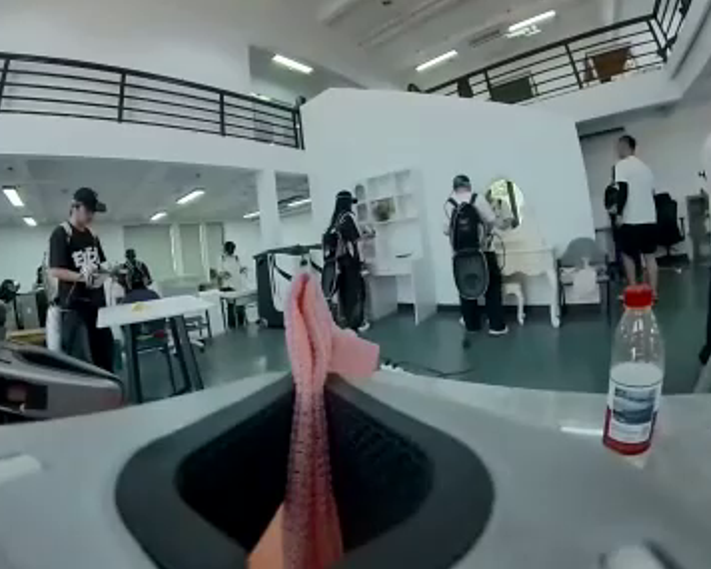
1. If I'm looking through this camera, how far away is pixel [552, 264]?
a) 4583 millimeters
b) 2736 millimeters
b
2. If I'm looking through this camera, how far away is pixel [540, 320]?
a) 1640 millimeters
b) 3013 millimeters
b
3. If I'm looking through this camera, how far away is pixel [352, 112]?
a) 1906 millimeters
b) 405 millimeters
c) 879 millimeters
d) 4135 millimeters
d
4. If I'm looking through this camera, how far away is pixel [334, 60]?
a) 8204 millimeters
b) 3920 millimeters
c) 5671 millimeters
c
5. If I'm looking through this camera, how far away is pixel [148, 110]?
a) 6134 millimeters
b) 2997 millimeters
b
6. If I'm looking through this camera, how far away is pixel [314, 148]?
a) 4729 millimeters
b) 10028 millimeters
a
